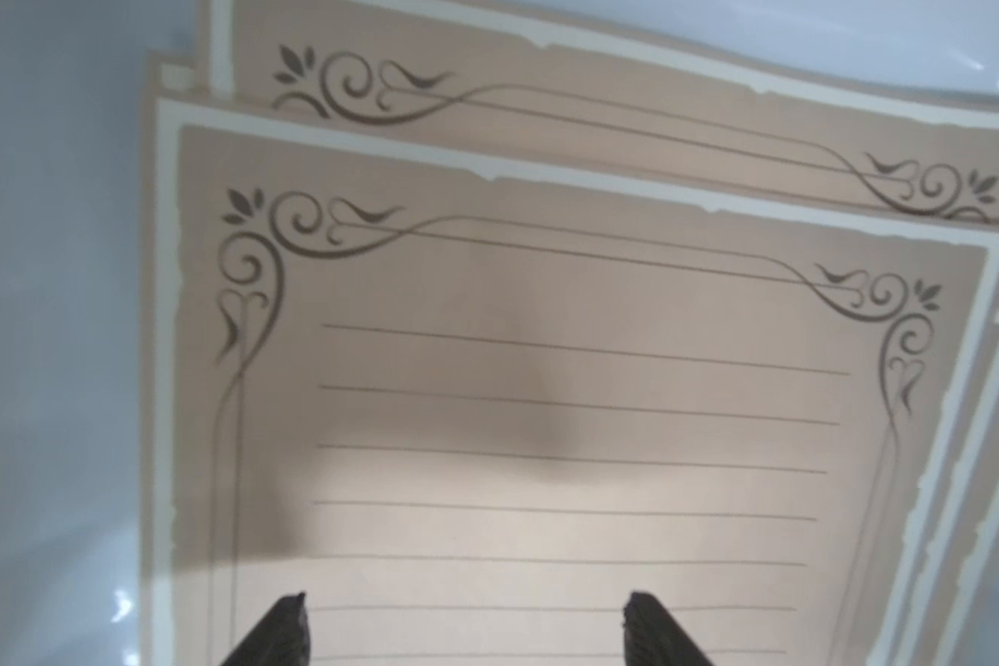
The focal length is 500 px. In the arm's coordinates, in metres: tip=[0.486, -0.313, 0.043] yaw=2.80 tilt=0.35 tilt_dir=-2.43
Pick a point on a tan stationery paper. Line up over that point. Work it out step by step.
Tan stationery paper: pixel (332, 44)
Going straight down, the gripper lands at: (451, 560)
Error right in the picture ~ -0.022 m
Error up in the picture ~ 0.100 m
Picture right, in the arm's axes = (cos(yaw), sin(yaw)) = (cos(2.80), sin(2.80)) = (-0.942, 0.335)
Picture up, in the arm's axes = (-sin(yaw), cos(yaw)) = (-0.335, -0.942)
Move = error right * picture right + error up * picture up = -0.022 * (-0.942, 0.335) + 0.100 * (-0.335, -0.942) = (-0.013, -0.102) m
Target = tip + move = (0.486, -0.313) + (-0.013, -0.102) = (0.473, -0.415) m
Length of the move = sqrt((-0.013)**2 + (-0.102)**2) = 0.103 m
Lined up already (within 0.02 m)? 0.103 >= 0.02, so no
